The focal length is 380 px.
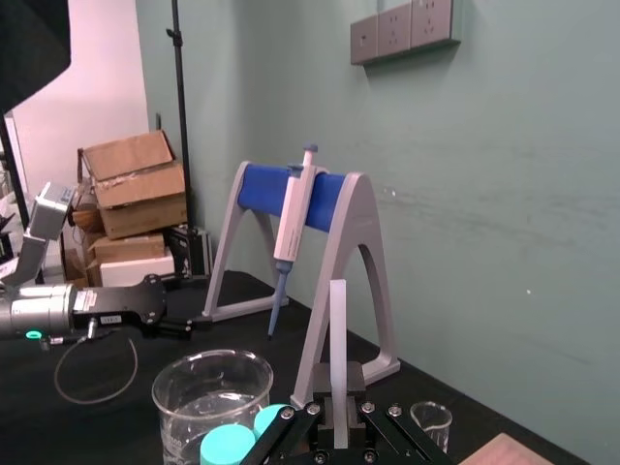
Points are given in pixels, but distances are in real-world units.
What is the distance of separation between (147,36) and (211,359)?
2.44 m

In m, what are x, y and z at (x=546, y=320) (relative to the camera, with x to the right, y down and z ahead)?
(0.391, 0.137, 0.635)

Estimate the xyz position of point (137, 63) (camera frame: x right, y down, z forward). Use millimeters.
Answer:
(-1111, -1101, 2376)

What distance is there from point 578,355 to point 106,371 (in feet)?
2.34

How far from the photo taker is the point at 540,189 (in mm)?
617

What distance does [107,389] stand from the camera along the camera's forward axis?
478mm

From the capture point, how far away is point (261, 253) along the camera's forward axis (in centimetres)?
146.5

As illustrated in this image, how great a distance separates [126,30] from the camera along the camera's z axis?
2.31m

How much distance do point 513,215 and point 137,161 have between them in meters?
1.62

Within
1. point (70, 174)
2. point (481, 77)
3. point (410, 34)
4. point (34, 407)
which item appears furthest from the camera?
point (70, 174)

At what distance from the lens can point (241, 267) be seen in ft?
5.31

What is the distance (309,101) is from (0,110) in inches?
33.18

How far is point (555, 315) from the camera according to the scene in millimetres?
624

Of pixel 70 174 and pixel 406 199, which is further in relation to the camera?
pixel 70 174

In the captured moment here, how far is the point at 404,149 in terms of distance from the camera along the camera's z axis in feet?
2.71

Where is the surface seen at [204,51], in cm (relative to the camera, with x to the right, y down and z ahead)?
(-45.8, -78.5, 159.2)

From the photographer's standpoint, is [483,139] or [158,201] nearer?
[483,139]

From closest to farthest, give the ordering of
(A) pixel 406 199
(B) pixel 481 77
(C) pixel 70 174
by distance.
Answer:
(B) pixel 481 77
(A) pixel 406 199
(C) pixel 70 174

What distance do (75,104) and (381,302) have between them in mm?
2485

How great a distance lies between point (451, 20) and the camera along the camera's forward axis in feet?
2.17

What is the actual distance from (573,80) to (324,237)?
0.69 m

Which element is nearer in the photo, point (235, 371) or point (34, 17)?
point (235, 371)

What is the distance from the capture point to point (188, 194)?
1.26 m
